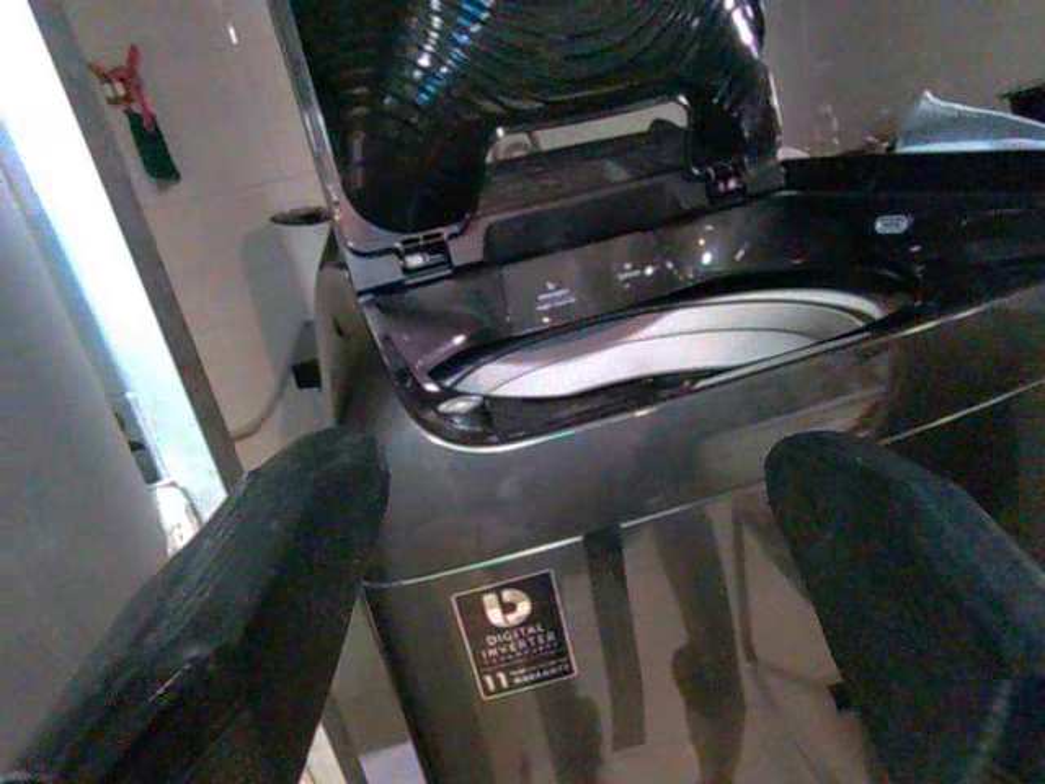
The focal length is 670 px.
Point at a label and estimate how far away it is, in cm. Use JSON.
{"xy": [518, 629], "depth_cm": 33.3}
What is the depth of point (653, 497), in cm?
32.1
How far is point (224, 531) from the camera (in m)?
0.07
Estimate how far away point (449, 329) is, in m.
0.62
